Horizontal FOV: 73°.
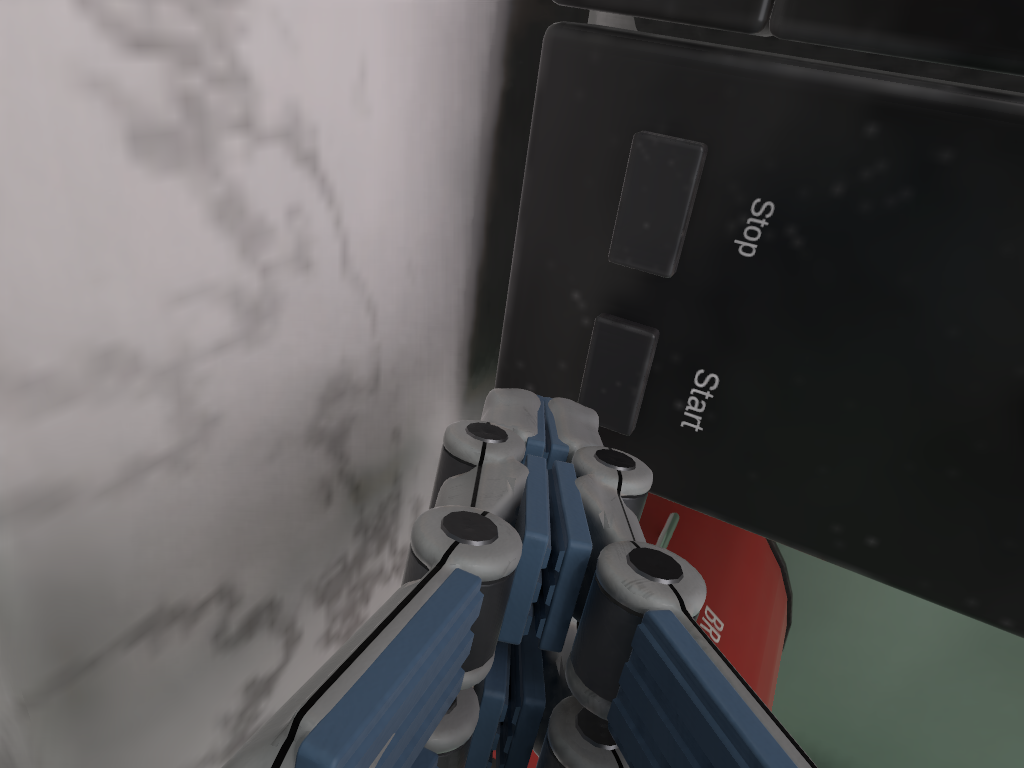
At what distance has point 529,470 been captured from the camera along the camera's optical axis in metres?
0.12

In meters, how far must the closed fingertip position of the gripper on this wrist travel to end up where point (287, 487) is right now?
0.05

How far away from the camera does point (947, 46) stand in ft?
0.41

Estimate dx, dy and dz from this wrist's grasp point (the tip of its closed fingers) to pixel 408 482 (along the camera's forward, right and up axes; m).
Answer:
(0.058, -0.032, 0.001)

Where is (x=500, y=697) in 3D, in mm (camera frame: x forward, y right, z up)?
(105, -2, -48)

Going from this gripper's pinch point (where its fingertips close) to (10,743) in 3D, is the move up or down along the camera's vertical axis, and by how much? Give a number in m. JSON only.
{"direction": "down", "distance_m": 0.032}

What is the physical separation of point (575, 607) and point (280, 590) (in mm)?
82

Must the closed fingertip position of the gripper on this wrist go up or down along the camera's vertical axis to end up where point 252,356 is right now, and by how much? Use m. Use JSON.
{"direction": "up", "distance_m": 0.035}

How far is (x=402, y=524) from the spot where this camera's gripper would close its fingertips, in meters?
0.07

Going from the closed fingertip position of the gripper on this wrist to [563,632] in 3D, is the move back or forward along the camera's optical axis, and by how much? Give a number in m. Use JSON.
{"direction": "back", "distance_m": 0.045}

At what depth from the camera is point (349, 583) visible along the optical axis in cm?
19.1

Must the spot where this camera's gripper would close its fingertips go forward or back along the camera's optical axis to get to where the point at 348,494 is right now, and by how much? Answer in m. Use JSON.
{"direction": "forward", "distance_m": 0.028}

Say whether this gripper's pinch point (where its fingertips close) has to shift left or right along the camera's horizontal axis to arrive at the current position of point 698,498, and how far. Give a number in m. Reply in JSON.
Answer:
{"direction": "right", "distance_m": 0.048}

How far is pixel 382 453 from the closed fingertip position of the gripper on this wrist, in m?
0.05

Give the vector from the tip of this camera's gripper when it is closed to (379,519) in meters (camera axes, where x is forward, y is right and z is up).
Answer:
(0.049, -0.039, -0.008)

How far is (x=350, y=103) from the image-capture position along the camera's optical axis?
128 mm

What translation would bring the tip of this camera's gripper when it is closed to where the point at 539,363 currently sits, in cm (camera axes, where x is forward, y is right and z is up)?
(4.3, 0.6, 3.5)

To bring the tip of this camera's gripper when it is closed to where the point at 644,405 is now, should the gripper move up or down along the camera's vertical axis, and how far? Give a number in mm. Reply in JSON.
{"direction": "up", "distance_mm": 24}

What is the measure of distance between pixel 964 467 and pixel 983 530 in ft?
0.05

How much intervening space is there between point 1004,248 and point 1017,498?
5.5 cm
